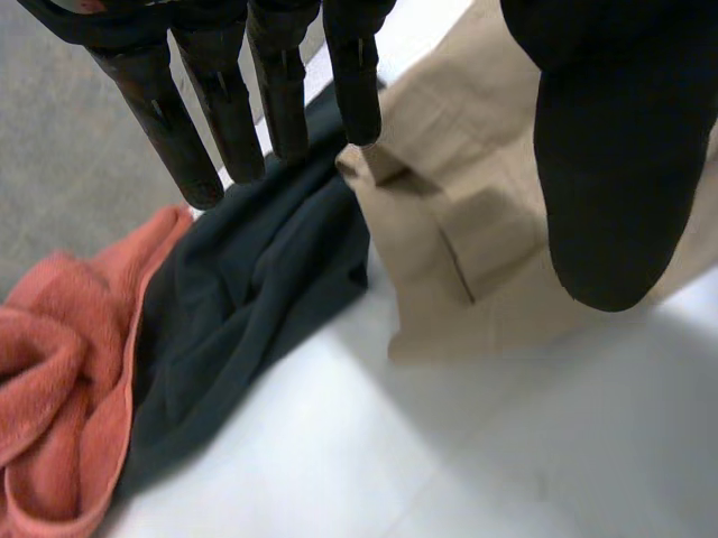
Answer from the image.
[request] Now find how far the spot at pixel (304, 348) is from the spot at pixel (691, 385).
A) 267 millimeters B) 171 millimeters
[reply] B
[request] Depth to the spot at pixel (691, 385), please.
A) 61 millimeters B) 121 millimeters C) 478 millimeters D) 241 millimeters
[reply] B
[request] What is the depth value of the spot at pixel (419, 349)?
A) 322 millimeters B) 187 millimeters
[reply] B
[request] The spot at pixel (472, 418) from the spot at pixel (419, 349), distance?
A) 66 millimeters B) 14 millimeters C) 23 millimeters D) 39 millimeters
[reply] D
[request] what is distance between the spot at pixel (670, 467) and the spot at pixel (175, 354)
A) 68 millimeters B) 126 millimeters C) 234 millimeters
[reply] C
[request] What's the z-distance of the spot at pixel (304, 348) from the camera?
A) 411 millimeters B) 240 millimeters
[reply] B
[request] For this image, determine the depth of the spot at pixel (472, 418).
A) 340 millimeters B) 736 millimeters C) 157 millimeters D) 73 millimeters
[reply] C
